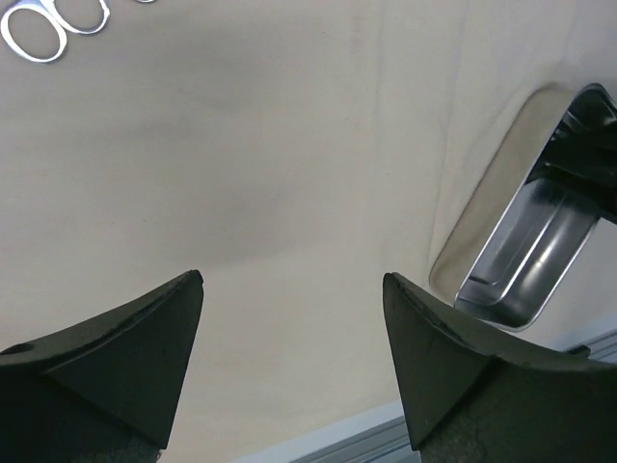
**Question:** Would the gripper have to move left or right to meet the tray at (481, 208)?
**Answer:** right

**Question:** How much does the wrist need to advance for the fingertips to be even with the tray at (481, 208), in m?
**Answer:** 0.167m

